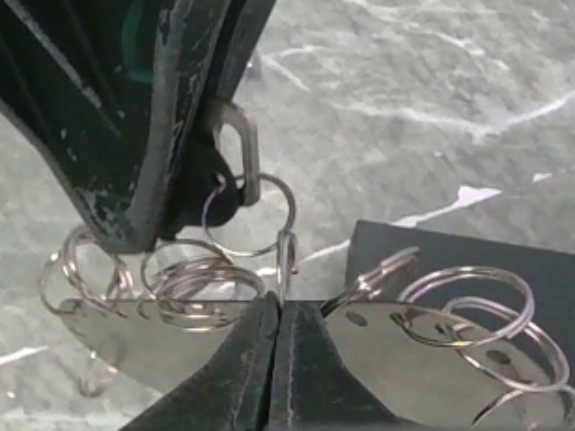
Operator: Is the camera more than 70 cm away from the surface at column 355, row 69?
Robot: No
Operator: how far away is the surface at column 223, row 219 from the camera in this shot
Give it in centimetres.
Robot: It's roughly 16.5 cm from the lens.
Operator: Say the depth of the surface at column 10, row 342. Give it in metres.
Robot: Its depth is about 0.324 m.
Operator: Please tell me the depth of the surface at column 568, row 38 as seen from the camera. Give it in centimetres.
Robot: I'd say 43.5 cm.
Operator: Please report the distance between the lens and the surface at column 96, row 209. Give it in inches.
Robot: Somewhere near 6.8 in.
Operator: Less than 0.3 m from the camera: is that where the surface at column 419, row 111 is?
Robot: No
